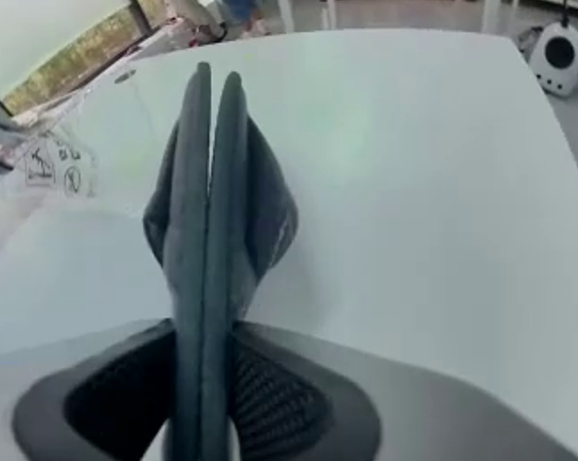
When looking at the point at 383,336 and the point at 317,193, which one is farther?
the point at 317,193

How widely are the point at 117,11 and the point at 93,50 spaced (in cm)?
49.6

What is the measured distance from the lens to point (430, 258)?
183 millimetres

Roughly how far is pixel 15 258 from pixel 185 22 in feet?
9.19

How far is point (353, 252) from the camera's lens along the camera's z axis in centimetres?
19.3

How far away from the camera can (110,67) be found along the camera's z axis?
1.86 meters

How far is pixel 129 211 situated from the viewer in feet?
0.79

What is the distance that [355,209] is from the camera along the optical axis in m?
0.21

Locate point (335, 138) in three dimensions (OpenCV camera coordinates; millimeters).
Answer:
(47, -86, 254)

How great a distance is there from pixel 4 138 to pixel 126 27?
2862 millimetres

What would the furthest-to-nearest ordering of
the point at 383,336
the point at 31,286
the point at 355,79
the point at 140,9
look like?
the point at 140,9, the point at 355,79, the point at 31,286, the point at 383,336

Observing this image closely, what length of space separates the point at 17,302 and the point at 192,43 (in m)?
2.84

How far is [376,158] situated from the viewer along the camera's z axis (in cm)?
23.4

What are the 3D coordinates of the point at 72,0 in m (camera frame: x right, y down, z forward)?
(-1.727, -1.979, 1.279)

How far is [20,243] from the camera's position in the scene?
0.23m

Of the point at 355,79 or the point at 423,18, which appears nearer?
the point at 355,79

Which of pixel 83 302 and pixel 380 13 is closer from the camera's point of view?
pixel 83 302

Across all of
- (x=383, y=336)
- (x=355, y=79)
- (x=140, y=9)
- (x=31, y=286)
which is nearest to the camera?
(x=383, y=336)

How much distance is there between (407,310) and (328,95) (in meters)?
0.24

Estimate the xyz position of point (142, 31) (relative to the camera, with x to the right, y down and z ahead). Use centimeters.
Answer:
(-143.1, -211.2, 206.0)

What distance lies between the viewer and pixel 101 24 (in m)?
1.63

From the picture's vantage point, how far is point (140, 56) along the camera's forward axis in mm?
1897

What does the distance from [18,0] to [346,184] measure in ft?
8.87
